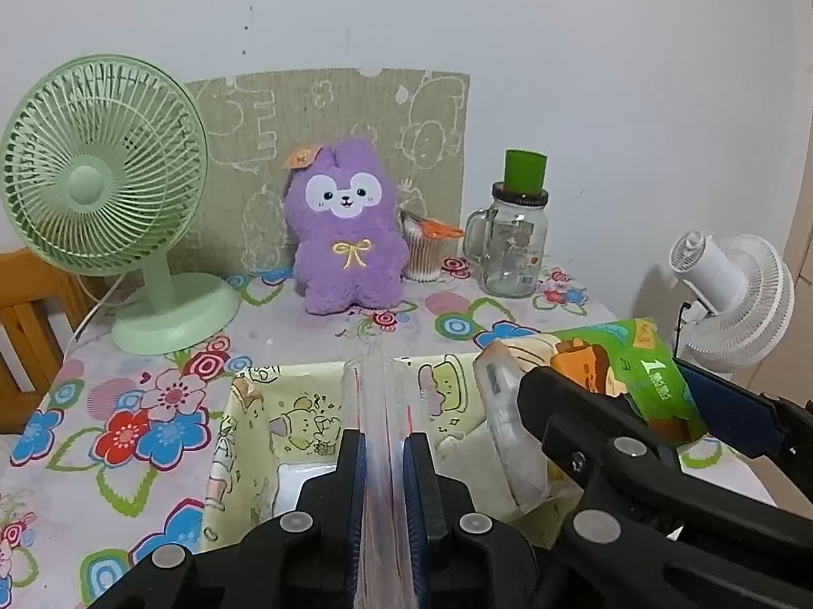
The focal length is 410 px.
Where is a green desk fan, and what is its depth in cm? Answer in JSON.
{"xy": [105, 189], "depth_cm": 27.5}
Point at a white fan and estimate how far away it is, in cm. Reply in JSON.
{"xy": [731, 296], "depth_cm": 55.0}
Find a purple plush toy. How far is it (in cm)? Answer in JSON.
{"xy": [345, 236], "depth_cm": 45.8}
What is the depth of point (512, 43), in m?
0.460
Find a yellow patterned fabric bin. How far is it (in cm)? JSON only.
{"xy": [247, 403], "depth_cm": 23.8}
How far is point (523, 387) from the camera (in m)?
0.106
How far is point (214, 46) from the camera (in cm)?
40.1
